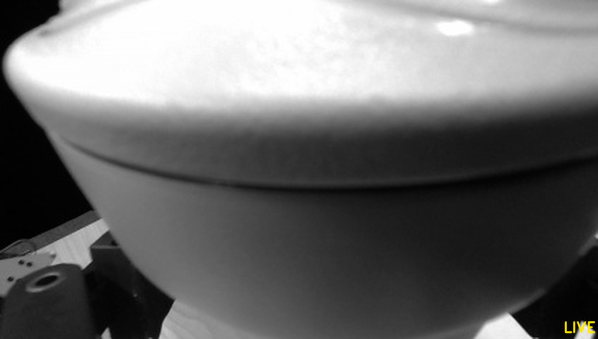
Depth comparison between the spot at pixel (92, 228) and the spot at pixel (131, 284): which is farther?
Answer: The spot at pixel (92, 228) is the farther one.
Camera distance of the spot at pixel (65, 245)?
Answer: 20 in.
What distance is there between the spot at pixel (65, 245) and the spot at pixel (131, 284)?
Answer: Straight line: 22 in.
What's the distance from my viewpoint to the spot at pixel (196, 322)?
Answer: Close to 15 in.
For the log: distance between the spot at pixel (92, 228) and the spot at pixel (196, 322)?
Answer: ~11 in
